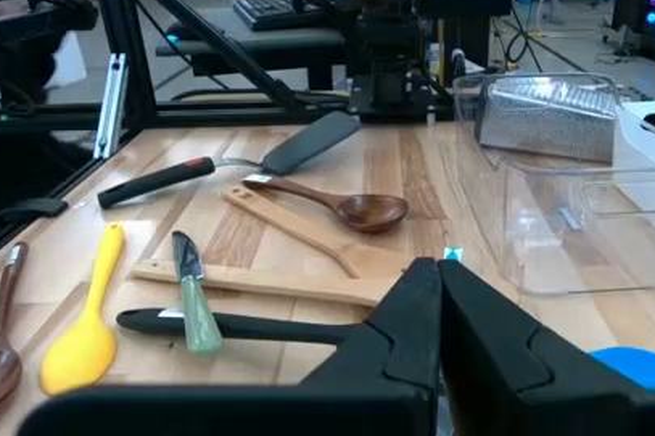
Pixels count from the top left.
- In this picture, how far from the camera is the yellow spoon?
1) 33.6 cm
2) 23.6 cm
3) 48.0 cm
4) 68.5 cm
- 1) 33.6 cm
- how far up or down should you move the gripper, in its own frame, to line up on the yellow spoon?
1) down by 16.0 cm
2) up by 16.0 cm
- 1) down by 16.0 cm
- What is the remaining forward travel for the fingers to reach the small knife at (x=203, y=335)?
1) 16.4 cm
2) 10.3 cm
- 1) 16.4 cm
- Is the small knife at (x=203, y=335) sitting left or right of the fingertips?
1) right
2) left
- 2) left
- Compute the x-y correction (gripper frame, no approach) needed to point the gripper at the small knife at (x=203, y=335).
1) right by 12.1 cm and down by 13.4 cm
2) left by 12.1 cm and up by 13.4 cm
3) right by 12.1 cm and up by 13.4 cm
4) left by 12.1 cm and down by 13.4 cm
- 4) left by 12.1 cm and down by 13.4 cm
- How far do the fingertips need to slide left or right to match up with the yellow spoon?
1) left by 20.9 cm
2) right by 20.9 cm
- 1) left by 20.9 cm
